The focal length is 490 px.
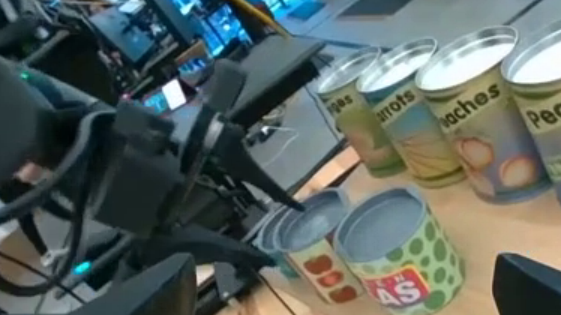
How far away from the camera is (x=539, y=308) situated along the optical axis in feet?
0.287

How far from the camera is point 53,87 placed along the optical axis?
0.918 feet

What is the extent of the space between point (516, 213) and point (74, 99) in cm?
29.1

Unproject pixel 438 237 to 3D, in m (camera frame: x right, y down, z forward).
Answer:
(0.095, 0.048, 0.283)

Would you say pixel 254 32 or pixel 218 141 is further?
pixel 254 32

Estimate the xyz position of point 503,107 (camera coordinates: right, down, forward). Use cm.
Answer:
(13.5, -3.0, 28.9)

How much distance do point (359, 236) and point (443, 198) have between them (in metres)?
0.104

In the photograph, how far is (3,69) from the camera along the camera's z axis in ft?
0.815

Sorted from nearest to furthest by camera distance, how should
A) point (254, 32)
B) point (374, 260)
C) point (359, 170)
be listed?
1. point (374, 260)
2. point (359, 170)
3. point (254, 32)

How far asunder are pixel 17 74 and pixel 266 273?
0.265m

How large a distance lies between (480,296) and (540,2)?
10.694 feet

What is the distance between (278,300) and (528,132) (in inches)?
17.32

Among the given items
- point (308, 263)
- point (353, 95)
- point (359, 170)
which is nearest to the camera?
point (308, 263)

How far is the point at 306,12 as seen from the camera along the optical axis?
212.75 inches

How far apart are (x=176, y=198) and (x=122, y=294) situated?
8.18 inches

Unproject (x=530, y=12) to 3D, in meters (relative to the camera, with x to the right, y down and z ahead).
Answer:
(1.536, -0.885, 2.942)

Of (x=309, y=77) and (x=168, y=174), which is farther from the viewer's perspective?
(x=309, y=77)

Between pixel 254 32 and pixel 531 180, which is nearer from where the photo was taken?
pixel 531 180

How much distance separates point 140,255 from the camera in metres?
0.326

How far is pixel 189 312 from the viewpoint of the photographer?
10.0 cm

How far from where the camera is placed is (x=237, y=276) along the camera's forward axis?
72.2 cm

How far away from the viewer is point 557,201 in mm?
300

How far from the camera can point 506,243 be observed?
296 mm
